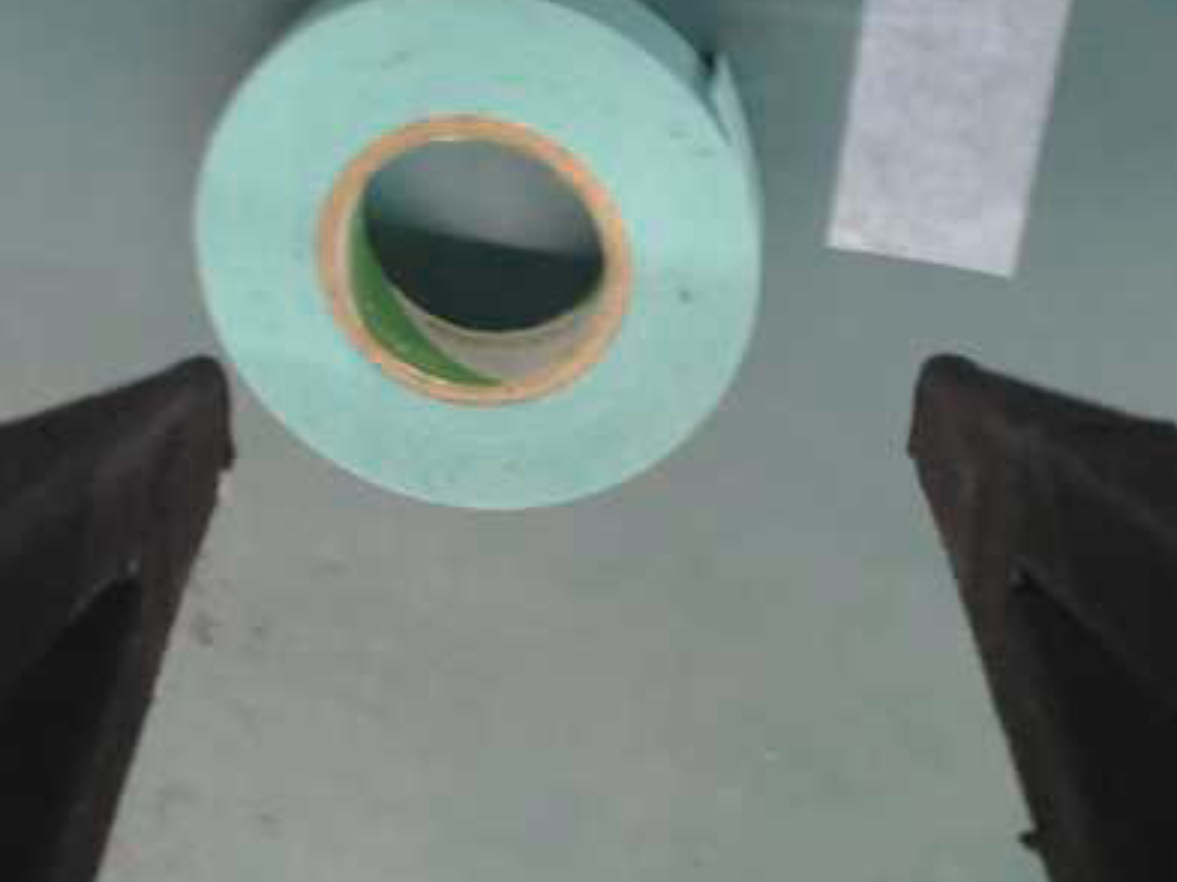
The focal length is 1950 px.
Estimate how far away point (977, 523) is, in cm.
14.7
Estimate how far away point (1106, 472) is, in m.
0.121
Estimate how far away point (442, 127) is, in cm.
17.4
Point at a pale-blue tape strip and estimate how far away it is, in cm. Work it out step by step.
Pixel: (950, 100)
Endpoints: (847, 88), (1046, 120)
Size in pixels = √((1046 - 847)² + (120 - 88)²) = 202 px
Physical size ≈ 1.8 cm
Distance from the camera = focal length · physical size / size in pixels = 1950 · 1.8 / 202 = 17.4 cm
